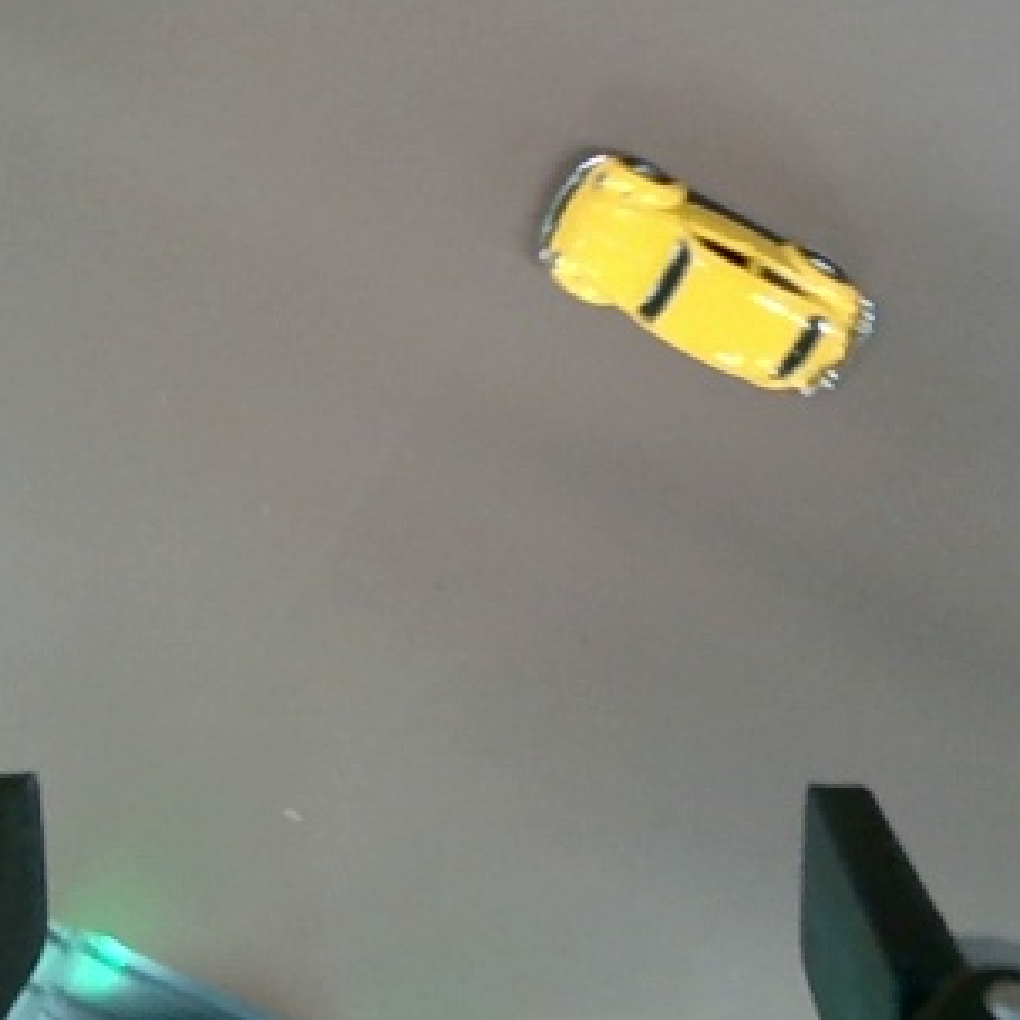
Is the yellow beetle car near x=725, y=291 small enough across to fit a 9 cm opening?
Yes.
